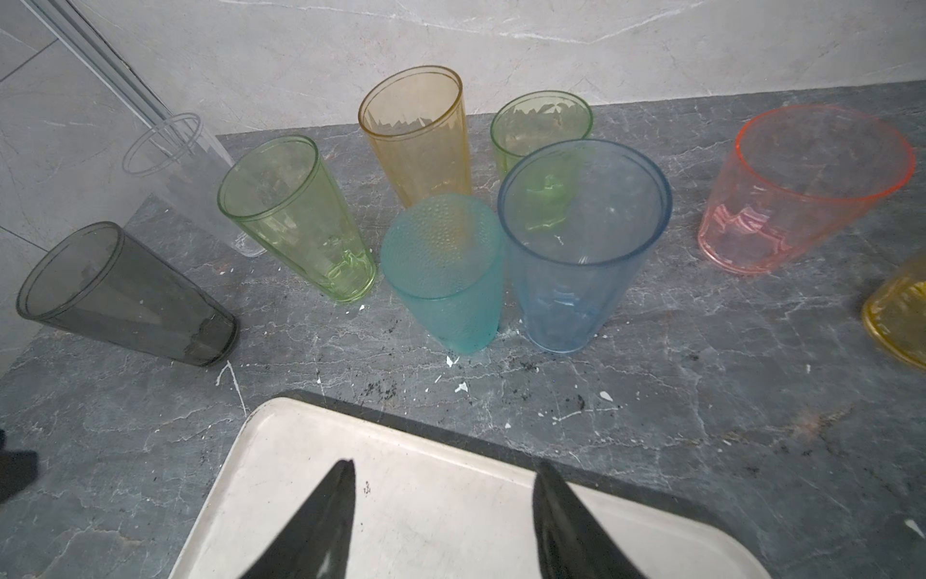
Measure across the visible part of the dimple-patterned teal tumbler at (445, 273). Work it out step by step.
Actual span ≈ 7.3 cm
Edges: (384, 273), (502, 273)
Span in pixels = 502 - 384 = 118 px
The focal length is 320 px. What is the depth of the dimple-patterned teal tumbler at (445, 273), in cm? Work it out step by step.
Depth = focal length × actual span / span in pixels = 320 × 7.3 / 118 = 19.8 cm
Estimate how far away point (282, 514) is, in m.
0.257
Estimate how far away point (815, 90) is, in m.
0.338
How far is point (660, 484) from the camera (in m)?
0.213
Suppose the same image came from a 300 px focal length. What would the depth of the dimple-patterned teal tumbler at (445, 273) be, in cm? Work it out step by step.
Depth = focal length × actual span / span in pixels = 300 × 7.3 / 118 = 18.6 cm
